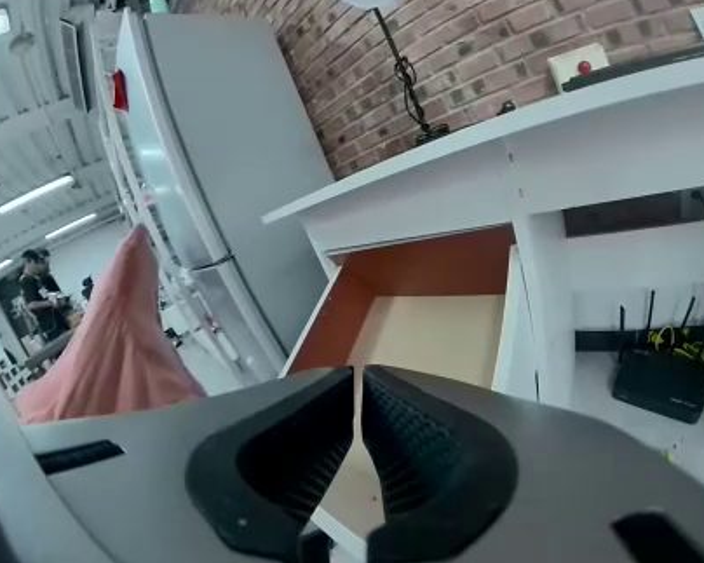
I'm trying to figure out how much farther back the surface at [227, 126] is than the open drawer at [419, 326]. Any idea? (in mm) Digits only. Answer: 260
Estimate the real-world distance between the surface at [288, 340] and the surface at [361, 342]. (in mm) Digits only. Answer: 422
What's nearer the camera in this picture, the surface at [460, 295] or the surface at [361, 342]? Answer: surface at [460, 295]
Checking: how far is the surface at [288, 340] from my camera right now? (in mm) Digits only. Answer: 800
How far is the surface at [379, 119] beyond the surface at [537, 183] as seen from the camera? (in mm) Digits only. Answer: 582
What's the camera depth reading for the surface at [234, 185]? (in mm) Digits only. Answer: 678
